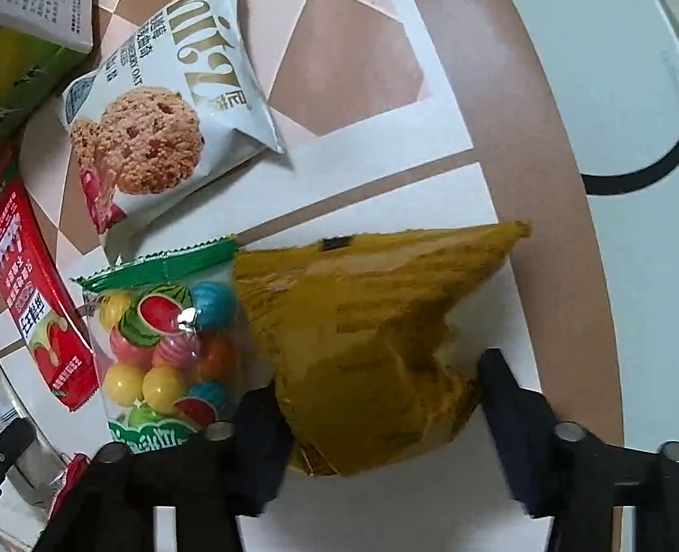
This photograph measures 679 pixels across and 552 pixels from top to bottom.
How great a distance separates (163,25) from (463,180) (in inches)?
5.12

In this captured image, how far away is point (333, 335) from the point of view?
0.274 feet

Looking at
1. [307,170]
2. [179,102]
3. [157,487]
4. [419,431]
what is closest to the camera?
[157,487]

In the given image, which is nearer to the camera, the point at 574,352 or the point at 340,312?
the point at 340,312

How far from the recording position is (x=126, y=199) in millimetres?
125

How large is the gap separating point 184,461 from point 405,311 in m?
0.06

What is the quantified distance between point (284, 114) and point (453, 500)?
179 mm

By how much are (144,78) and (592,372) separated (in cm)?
20.8

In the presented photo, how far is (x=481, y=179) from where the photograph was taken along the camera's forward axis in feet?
0.41

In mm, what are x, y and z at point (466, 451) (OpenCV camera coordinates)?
(52, 75, 144)

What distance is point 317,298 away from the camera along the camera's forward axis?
0.09 meters

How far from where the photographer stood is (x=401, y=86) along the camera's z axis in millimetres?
124

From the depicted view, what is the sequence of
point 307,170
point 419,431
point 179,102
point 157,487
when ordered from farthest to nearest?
point 307,170
point 179,102
point 419,431
point 157,487

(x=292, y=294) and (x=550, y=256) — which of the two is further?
(x=550, y=256)

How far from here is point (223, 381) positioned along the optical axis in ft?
0.45

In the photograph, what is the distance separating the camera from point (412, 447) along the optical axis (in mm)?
92

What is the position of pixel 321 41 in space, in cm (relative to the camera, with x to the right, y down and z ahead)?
(-0.9, -8.7, 12.5)

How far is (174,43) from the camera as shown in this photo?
11.3 cm

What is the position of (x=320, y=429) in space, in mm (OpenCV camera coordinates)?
(-5, 37, 89)

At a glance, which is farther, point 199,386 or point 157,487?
point 199,386

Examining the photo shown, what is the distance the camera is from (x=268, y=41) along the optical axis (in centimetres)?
12.8

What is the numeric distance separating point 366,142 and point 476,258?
66mm

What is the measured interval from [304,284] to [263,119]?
0.209 feet
